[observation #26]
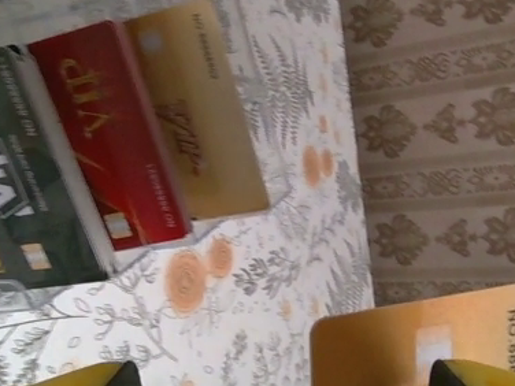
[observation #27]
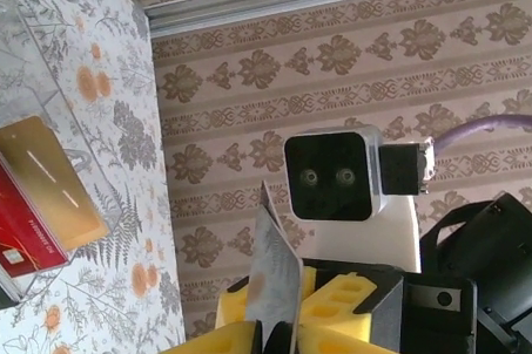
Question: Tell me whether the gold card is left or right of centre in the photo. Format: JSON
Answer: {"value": "left"}

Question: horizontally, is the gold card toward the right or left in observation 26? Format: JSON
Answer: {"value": "right"}

